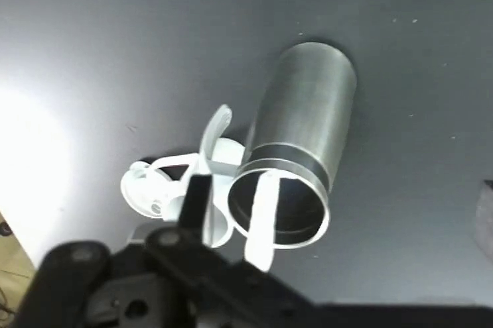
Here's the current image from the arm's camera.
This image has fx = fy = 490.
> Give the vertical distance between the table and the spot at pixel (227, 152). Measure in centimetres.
3.0 centimetres
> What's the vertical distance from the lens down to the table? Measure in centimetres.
51.9 centimetres
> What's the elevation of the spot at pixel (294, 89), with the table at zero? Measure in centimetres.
10.9 centimetres
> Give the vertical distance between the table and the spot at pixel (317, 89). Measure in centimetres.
10.2 centimetres
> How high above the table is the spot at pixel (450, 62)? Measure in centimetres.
0.0 centimetres
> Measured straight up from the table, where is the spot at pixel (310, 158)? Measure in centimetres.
20.3 centimetres
